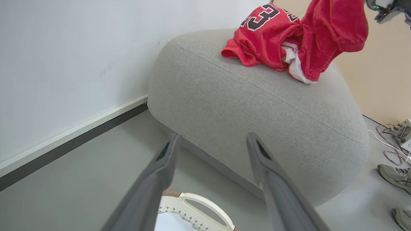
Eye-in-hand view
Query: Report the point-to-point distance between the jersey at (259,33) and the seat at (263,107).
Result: Approx. 15.9 cm.
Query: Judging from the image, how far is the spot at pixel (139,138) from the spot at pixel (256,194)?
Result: Approx. 40.7 cm.
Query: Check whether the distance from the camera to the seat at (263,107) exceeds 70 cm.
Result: No.
